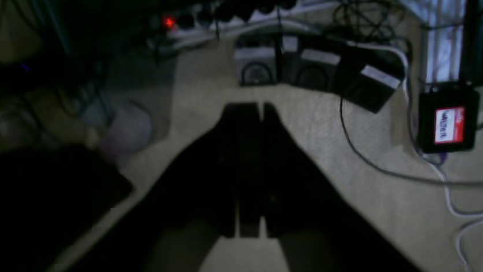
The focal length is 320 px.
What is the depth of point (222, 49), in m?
0.73
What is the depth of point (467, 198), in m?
0.81
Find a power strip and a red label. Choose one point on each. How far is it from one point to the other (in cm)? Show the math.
Power strip: at (240, 17), depth ≈ 61.4 cm
Red label: at (449, 124), depth ≈ 61.9 cm
Offset across the image ≈ 46.2 cm
Depth offset = 61.9 − 61.4 = 0.5 cm
Distance = √(offset across the image² + depth offset²) = √(46.2² + 0.5²) = 46.2 cm
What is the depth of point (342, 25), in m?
0.67
